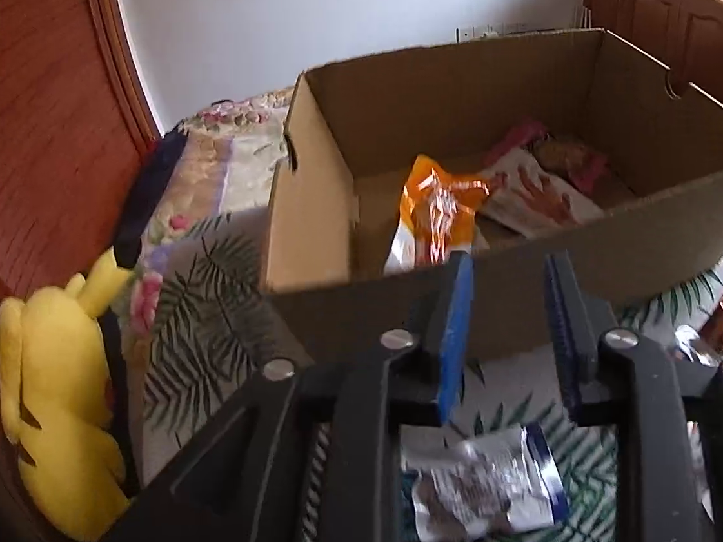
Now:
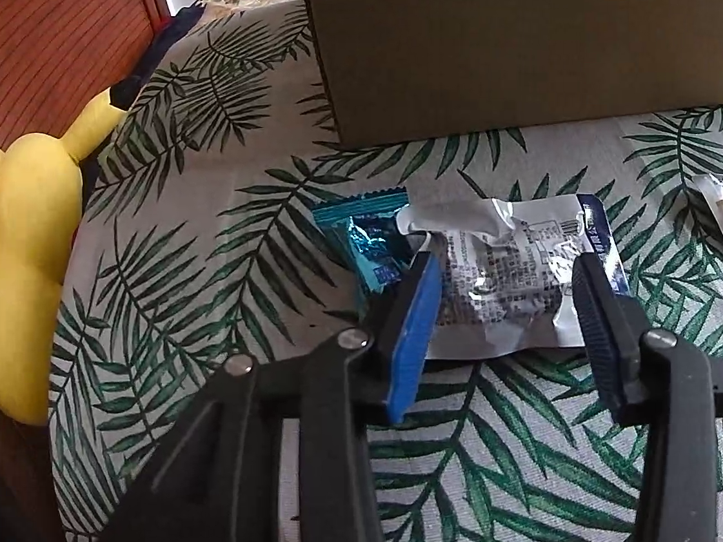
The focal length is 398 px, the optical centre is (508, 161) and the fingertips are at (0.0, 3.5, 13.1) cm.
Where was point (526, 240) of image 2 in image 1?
[484, 473]
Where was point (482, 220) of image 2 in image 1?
[454, 460]
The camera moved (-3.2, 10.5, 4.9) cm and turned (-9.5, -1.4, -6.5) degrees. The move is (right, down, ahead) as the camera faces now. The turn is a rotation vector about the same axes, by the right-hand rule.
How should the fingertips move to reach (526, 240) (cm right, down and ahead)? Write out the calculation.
Match in image 1: (484, 473)
Lens distortion: too large to triangulate
Depth by eye ≈ 13.9 cm
Right of the camera = (x − centre x) × depth ÷ focal length = (526 − 508) × 13.9 ÷ 398 = 0.6 cm
Down from the camera = (y − centre y) × depth ÷ focal length = (240 − 161) × 13.9 ÷ 398 = 2.8 cm
Offset = (right, down, depth) − fingertips = (0.6, 2.8, 13.9) − (0.0, 3.5, 13.1) = (0.6, -0.7, 0.8) cm
Between the fingers? maybe
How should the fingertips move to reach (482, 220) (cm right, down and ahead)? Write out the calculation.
Match in image 1: (454, 460)
Lens distortion: too large to triangulate
Depth by eye ≈ 14.3 cm
Right of the camera = (x − centre x) × depth ÷ focal length = (482 − 508) × 14.3 ÷ 398 = -0.9 cm
Down from the camera = (y − centre y) × depth ÷ focal length = (220 − 161) × 14.3 ÷ 398 = 2.1 cm
Offset = (right, down, depth) − fingertips = (-0.9, 2.1, 14.3) − (0.0, 3.5, 13.1) = (-0.9, -1.4, 1.2) cm
Between the fingers? no
